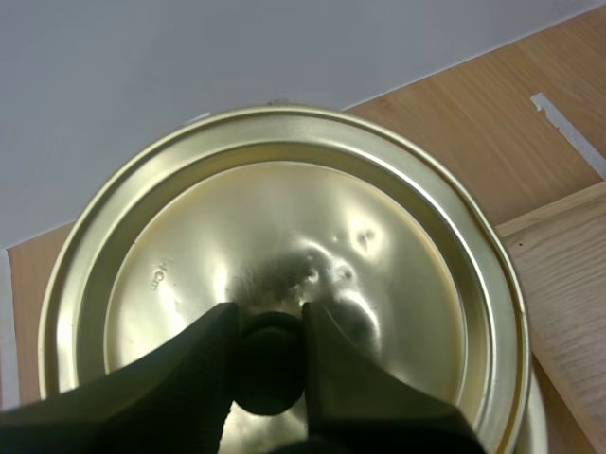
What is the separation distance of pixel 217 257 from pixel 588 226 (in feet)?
0.800

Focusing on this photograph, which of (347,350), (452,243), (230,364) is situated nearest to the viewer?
(347,350)

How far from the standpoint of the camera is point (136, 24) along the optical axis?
1.275 ft

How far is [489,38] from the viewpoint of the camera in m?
0.318

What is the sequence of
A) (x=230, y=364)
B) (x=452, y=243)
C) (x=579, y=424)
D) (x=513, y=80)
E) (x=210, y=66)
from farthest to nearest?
1. (x=210, y=66)
2. (x=513, y=80)
3. (x=579, y=424)
4. (x=452, y=243)
5. (x=230, y=364)

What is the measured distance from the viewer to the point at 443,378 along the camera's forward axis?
13.6 cm

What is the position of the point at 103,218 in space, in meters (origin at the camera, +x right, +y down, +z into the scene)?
(-0.080, -0.003, 0.142)

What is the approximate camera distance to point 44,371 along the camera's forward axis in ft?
0.445

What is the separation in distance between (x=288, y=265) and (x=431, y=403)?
0.085m

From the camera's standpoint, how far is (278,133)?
0.461ft

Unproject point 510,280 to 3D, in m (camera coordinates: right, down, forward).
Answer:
(0.071, 0.019, 0.130)

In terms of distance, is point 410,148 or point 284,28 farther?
point 284,28

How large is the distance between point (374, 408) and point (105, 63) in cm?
42.5

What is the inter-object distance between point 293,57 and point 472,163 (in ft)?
0.607

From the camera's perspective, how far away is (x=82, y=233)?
14.2cm

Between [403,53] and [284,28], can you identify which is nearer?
[403,53]

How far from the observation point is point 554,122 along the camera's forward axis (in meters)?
0.287

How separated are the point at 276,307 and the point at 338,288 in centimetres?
2.5

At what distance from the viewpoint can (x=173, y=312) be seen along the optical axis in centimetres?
14.2

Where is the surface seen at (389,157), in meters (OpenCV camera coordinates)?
(0.030, -0.026, 0.137)

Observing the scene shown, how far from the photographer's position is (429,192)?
0.443 feet

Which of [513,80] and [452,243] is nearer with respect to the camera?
[452,243]

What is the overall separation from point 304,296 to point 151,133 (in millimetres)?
254
